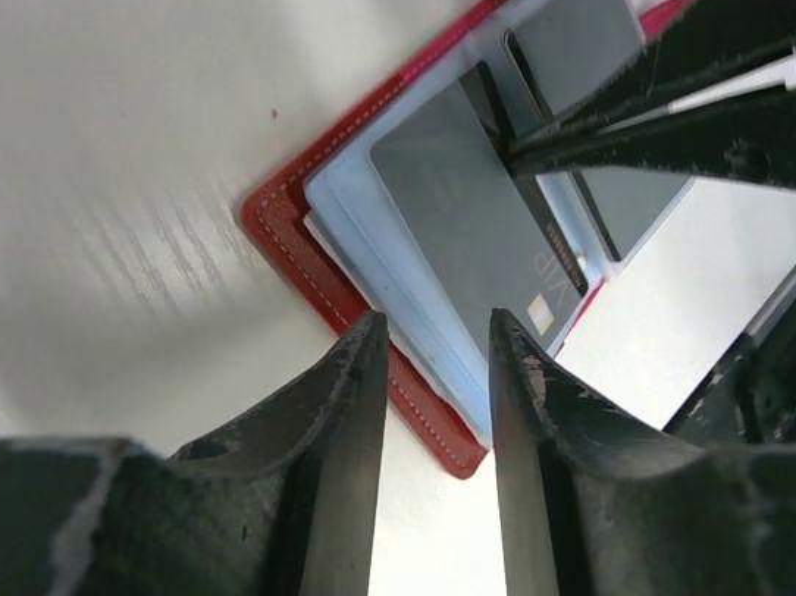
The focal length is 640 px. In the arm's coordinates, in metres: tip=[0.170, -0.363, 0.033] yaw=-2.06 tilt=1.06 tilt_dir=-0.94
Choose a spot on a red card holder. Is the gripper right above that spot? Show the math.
Red card holder: pixel (276, 207)
Spot straight below the gripper: (375, 317)
Error right in the picture ≈ -0.029 m
Error up in the picture ≈ 0.027 m
Picture right, in the arm's axes = (cos(yaw), sin(yaw)) = (cos(-2.06), sin(-2.06)) = (-0.470, -0.883)
Picture up, in the arm's axes = (-sin(yaw), cos(yaw)) = (0.883, -0.470)
Move = error right × picture right + error up × picture up = -0.029 × (-0.470, -0.883) + 0.027 × (0.883, -0.470) = (0.037, 0.013) m
Goal = tip + move = (0.170, -0.363) + (0.037, 0.013) = (0.207, -0.350) m
Distance to move = √(0.037² + 0.013²) = 0.039 m
Lined up (within 0.02 m)? 0.039 ≥ 0.02, so no
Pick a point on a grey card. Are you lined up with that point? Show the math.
Grey card: pixel (483, 244)
Spot straight below the gripper: (375, 317)
Error right in the picture ≈ 0.032 m
Error up in the picture ≈ 0.019 m
Picture right, in the arm's axes = (cos(yaw), sin(yaw)) = (cos(-2.06), sin(-2.06)) = (-0.470, -0.883)
Picture up, in the arm's axes = (-sin(yaw), cos(yaw)) = (0.883, -0.470)
Move = error right × picture right + error up × picture up = 0.032 × (-0.470, -0.883) + 0.019 × (0.883, -0.470) = (0.002, -0.037) m
Goal = tip + move = (0.170, -0.363) + (0.002, -0.037) = (0.172, -0.400) m
Distance to move = √(0.002² + (-0.037)²) = 0.037 m
Lined up (within 0.02 m)? 0.037 ≥ 0.02, so no
